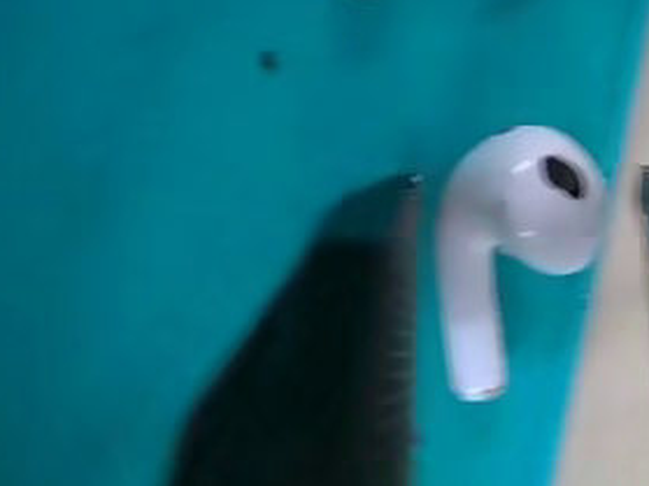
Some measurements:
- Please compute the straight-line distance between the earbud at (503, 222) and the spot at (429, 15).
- approx. 2.7 centimeters
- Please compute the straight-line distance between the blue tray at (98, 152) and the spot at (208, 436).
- approx. 4.0 centimeters
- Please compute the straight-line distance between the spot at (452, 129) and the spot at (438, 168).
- approx. 0.5 centimeters
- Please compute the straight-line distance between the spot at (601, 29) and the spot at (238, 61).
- approx. 4.7 centimeters
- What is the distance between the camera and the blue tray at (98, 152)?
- approx. 9.8 centimeters
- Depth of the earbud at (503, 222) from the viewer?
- approx. 10.9 centimeters
